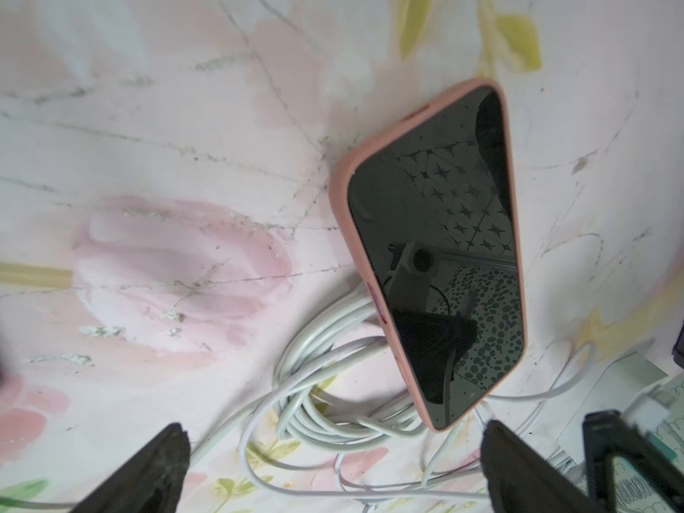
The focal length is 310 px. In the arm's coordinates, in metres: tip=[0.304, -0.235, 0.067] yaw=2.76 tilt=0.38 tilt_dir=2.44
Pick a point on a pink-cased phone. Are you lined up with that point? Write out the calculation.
Pink-cased phone: pixel (341, 176)
Where the gripper would land: (289, 314)
Error right in the image ≈ 0.016 m
Error up in the image ≈ 0.064 m
Image right, in the arm's axes = (cos(yaw), sin(yaw)) = (cos(2.76), sin(2.76)) = (-0.928, 0.372)
Image up, in the arm's axes = (-sin(yaw), cos(yaw)) = (-0.372, -0.928)
Move = error right × image right + error up × image up = 0.016 × (-0.928, 0.372) + 0.064 × (-0.372, -0.928) = (-0.039, -0.053) m
Goal = tip + move = (0.304, -0.235) + (-0.039, -0.053) = (0.265, -0.288) m
Length of the move = √((-0.039)² + (-0.053)²) = 0.066 m
Lined up (within 0.02 m)? 0.066 ≥ 0.02, so no
